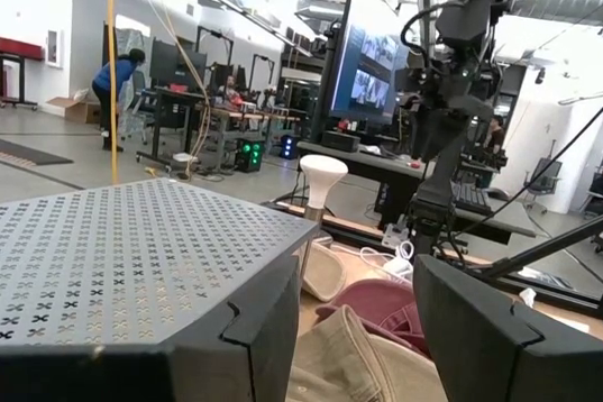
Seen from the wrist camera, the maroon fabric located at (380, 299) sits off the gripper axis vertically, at 24 cm down.
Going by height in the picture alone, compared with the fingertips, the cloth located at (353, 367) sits lower.
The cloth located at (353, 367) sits 26 cm from the gripper's fingertips.
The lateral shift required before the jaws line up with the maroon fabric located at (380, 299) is 7 cm to the right.
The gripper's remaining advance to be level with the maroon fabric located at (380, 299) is 34 cm.
